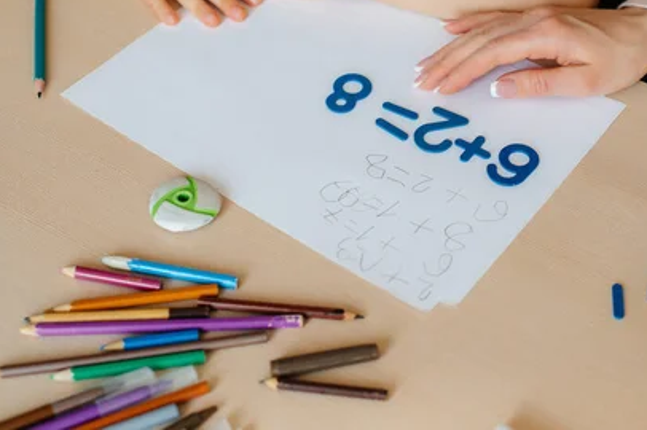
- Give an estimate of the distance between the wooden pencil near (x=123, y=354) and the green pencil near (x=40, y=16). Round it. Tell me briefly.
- Looks like 28cm.
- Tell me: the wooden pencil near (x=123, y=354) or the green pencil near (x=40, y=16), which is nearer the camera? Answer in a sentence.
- The wooden pencil is nearer.
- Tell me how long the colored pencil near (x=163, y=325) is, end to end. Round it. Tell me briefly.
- Best guess, 15cm.
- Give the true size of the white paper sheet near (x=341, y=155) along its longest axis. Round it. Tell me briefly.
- 29cm or so.
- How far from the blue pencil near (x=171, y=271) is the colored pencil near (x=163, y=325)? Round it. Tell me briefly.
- Around 4cm.
